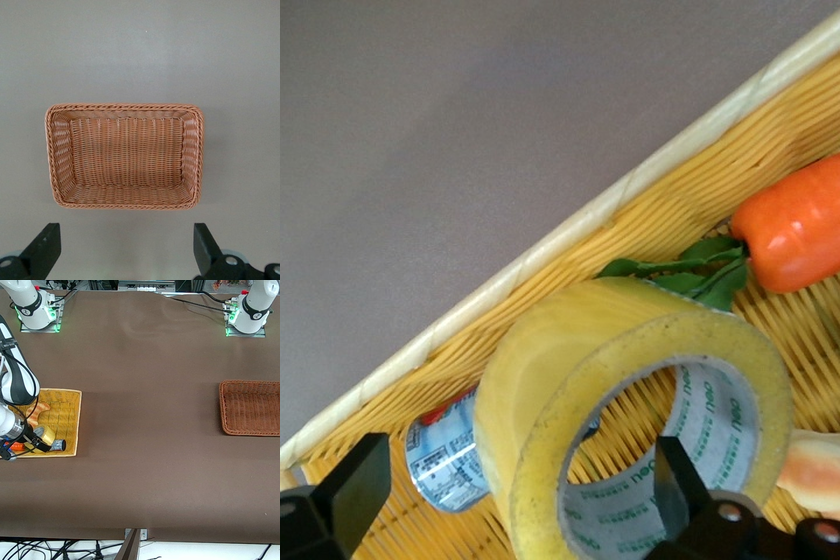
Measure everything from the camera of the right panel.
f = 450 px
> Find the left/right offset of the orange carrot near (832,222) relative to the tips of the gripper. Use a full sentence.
Taken left-right from the claw, the orange carrot near (832,222) is located 0.109 m to the right.
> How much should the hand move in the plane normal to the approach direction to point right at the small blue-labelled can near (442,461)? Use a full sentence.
Pointing the fingers straight at the small blue-labelled can near (442,461) calls for a shift of 0.037 m to the left and 0.019 m down.
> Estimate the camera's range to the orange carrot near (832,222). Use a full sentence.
The orange carrot near (832,222) has a depth from the camera of 0.159 m.
